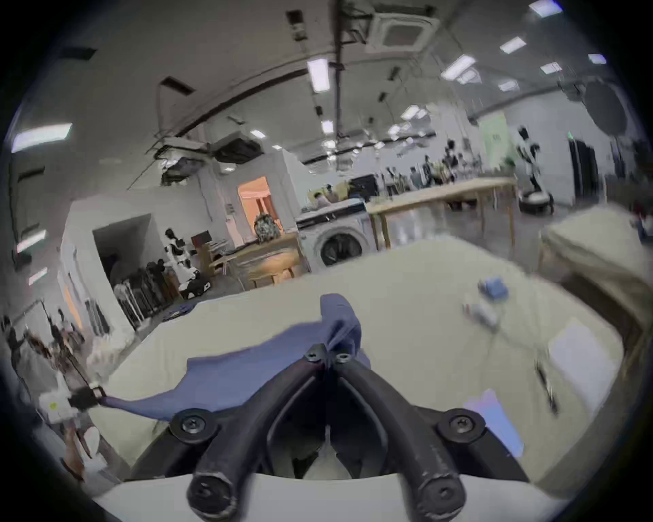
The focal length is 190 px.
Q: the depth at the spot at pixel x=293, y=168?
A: 6.68 meters
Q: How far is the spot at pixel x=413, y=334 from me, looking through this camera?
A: 0.45 meters
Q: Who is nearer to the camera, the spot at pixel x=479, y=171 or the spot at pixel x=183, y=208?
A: the spot at pixel x=479, y=171
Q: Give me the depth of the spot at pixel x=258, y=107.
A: 5.44 meters
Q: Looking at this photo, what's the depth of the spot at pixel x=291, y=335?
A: 0.58 meters
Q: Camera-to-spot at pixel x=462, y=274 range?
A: 0.60 meters
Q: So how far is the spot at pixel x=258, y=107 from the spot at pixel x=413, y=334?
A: 8.21 meters
